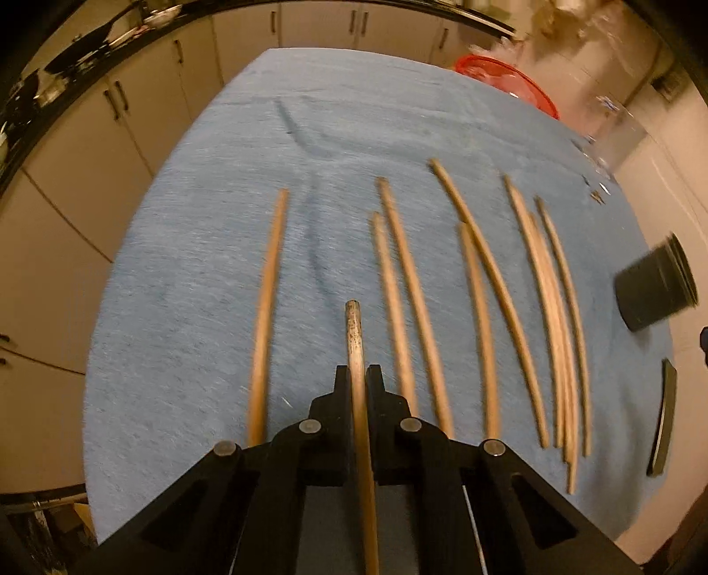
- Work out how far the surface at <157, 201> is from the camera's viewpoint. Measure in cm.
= 15.9
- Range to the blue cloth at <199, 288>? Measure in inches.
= 5.6
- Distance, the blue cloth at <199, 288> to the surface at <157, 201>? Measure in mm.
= 95
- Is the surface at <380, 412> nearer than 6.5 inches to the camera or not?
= yes
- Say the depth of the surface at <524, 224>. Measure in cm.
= 19.3
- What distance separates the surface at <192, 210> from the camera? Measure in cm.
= 15.9
